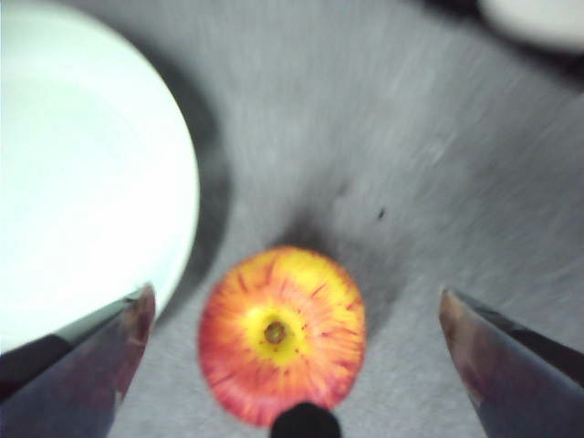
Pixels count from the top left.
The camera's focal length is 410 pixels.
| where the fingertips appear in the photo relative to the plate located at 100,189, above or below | below |
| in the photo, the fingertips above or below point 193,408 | above |
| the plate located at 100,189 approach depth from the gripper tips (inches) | 3.7 |
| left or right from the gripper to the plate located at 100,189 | left |
